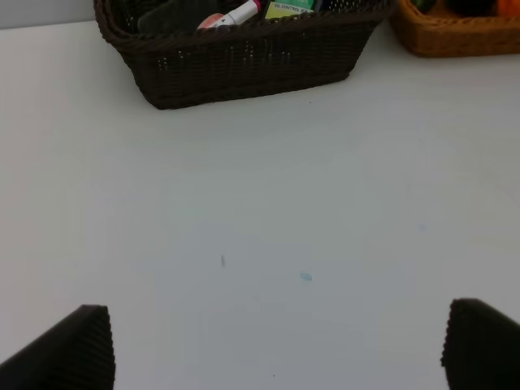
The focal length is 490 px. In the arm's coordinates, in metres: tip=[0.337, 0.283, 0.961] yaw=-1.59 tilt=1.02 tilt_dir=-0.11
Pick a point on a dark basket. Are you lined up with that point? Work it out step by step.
Dark basket: pixel (236, 61)
Spot straight below the gripper: below the image
Error right in the image ≈ 0.001 m
Error up in the image ≈ 0.352 m
Image right, in the arm's axes = (cos(yaw), sin(yaw)) = (cos(-1.59), sin(-1.59)) = (-0.019, -1.000)
Image up, in the arm's axes = (-sin(yaw), cos(yaw)) = (1.000, -0.019)
Move = error right × image right + error up × image up = 0.001 × (-0.019, -1.000) + 0.352 × (1.000, -0.019) = (0.352, -0.008) m
Goal = tip + move = (0.337, 0.283) + (0.352, -0.008) = (0.689, 0.275) m
Length of the move = √(0.352² + (-0.008)²) = 0.352 m
Lined up (within 0.02 m)? 0.352 ≥ 0.02, so no
